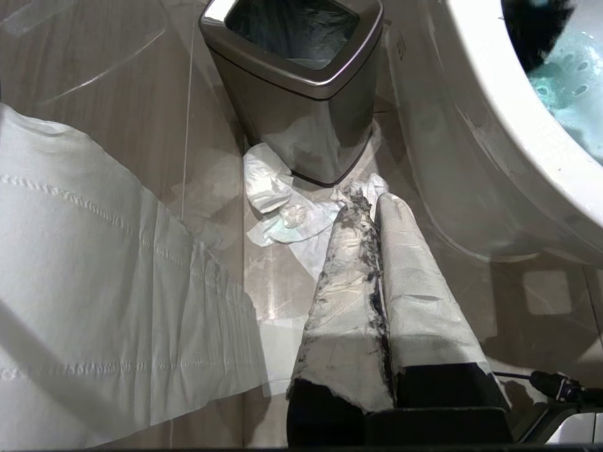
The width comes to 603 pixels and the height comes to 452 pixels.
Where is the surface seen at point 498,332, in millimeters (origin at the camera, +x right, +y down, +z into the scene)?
(340, 183, 673)

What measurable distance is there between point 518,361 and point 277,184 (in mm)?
521

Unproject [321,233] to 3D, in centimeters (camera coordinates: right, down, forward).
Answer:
(4.0, 1.4, 76.0)

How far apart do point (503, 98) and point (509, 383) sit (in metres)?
0.588

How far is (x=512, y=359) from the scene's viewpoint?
655 millimetres

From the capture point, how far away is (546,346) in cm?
65.6

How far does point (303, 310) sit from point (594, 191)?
22.64 inches

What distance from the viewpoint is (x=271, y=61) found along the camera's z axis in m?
0.534

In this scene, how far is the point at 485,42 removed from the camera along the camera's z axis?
0.729 ft

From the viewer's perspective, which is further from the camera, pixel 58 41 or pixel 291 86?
pixel 291 86

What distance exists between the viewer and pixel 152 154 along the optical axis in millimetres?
442

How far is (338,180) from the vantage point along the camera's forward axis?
789 mm

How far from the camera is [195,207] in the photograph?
0.530m

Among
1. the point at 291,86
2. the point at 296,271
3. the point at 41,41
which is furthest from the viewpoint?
the point at 296,271

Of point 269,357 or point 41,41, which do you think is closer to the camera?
point 41,41

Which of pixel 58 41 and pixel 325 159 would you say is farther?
pixel 325 159

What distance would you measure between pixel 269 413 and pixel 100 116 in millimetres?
514

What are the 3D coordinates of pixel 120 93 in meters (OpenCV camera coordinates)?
(-0.169, -0.125, 0.398)

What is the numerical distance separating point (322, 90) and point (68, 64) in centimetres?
28.3

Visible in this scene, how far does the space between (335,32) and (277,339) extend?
500 millimetres

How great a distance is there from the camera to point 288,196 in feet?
2.542

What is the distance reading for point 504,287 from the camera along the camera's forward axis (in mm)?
698

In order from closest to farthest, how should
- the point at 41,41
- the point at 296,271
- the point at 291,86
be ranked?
the point at 41,41, the point at 291,86, the point at 296,271
